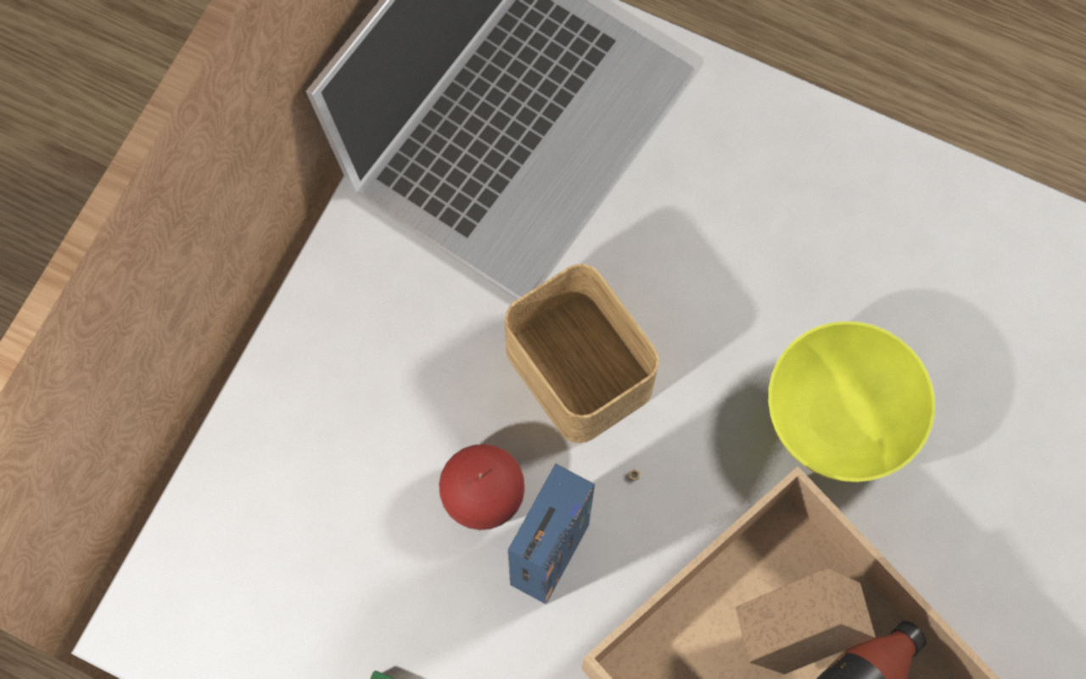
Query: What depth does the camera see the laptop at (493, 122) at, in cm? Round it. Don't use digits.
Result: One hundred seventy-four centimetres
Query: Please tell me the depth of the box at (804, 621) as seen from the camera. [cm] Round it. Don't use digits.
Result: One hundred forty-nine centimetres
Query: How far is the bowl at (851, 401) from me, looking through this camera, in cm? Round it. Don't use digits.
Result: One hundred sixty-six centimetres
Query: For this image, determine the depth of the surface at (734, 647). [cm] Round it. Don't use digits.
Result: One hundred fifty-nine centimetres
